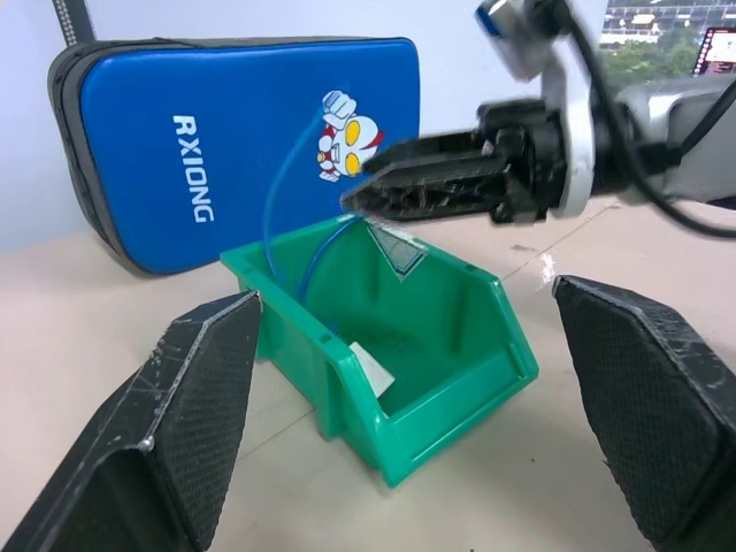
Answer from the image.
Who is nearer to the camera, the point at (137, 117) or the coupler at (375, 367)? The closer one is the coupler at (375, 367).
